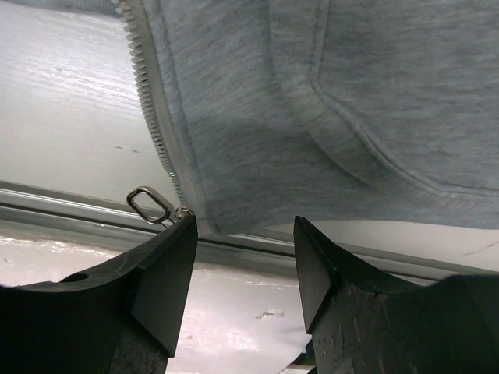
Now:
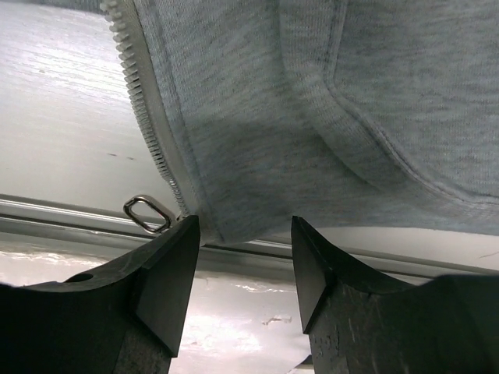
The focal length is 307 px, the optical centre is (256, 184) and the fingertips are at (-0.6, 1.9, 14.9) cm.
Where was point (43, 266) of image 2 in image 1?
[49, 253]
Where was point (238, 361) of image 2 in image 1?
[233, 358]
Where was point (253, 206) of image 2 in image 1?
[247, 198]
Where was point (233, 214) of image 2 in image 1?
[228, 206]
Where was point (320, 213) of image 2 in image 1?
[309, 206]
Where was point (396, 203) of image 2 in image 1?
[378, 195]
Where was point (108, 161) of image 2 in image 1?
[114, 153]
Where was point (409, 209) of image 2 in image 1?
[390, 200]
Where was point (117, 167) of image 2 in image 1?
[122, 159]
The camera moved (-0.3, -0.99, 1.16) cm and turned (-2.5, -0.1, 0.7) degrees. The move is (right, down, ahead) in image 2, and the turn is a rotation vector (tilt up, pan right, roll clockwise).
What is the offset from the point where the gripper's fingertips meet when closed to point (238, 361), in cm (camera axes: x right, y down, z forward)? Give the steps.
Same point in image 1: (233, 358)
Lens distortion: small
With the camera's turn undone = (233, 358) rotated by (2.5, 0.1, -0.7) degrees = (236, 341)
Shift in y = 341 − 361 = -20 px
Pixels from centre = 341 − 184 = 157 px
Depth = (focal length × move down − pixels from centre × move ahead) ÷ shift = (307 × (-0.99) − 157 × 1.16) ÷ (-20) = (-303.93 − 182.12) ÷ (-20) = -486.05 ÷ (-20) = 24.3 cm
Right of the camera ≈ -1.4 cm
Down from the camera ≈ 14.2 cm
Offset = (right, down, depth) − fingertips = (-1.4, 14.2, 24.3) − (-0.6, 1.9, 14.9) = (-0.8, 12.3, 9.4) cm
Would the fingertips close on that exact spot? no
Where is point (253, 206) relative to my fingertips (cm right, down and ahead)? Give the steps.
Same point in image 1: (247, 198)
Lens distortion: small
With the camera's turn undone = (247, 198) rotated by (2.5, 0.1, -0.7) degrees = (248, 185)
Shift in y = 185 − 206 = -21 px
Pixels from centre = 185 − 184 = 1 px
Depth = (focal length × move down − pixels from centre × move ahead) ÷ shift = (307 × (-0.99) − 1 × 1.16) ÷ (-21) = (-303.93 − 1.16) ÷ (-21) = -305.09 ÷ (-21) = 14.5 cm
Right of the camera = (x − centre x) × depth ÷ focal length = (253 − 256) × 14.5 ÷ 307 = -0.1 cm
Down from the camera = (y − centre y) × depth ÷ focal length = (206 − 184) × 14.5 ÷ 307 = 1.0 cm
Offset = (right, down, depth) − fingertips = (-0.1, 1.0, 14.5) − (-0.6, 1.9, 14.9) = (0.5, -0.9, -0.4) cm
Would the fingertips close on that exact spot? yes
